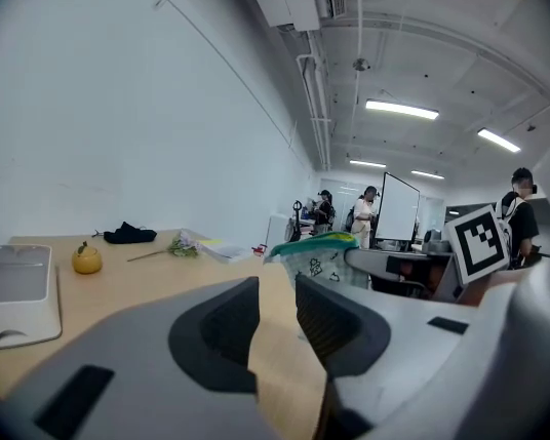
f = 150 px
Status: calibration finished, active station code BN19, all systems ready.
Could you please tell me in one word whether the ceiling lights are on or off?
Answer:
On
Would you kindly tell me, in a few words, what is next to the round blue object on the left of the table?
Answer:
The round object is yellow-orange, not blue.
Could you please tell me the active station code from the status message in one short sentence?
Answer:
The active station code is BN19.
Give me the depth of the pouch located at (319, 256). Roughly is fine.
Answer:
~0.2 meters.
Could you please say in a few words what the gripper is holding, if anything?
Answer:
Nothing at all
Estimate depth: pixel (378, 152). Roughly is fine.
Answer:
~4.5 meters.
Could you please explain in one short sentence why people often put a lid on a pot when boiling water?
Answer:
A lid keeps heat in, so the water boils faster.
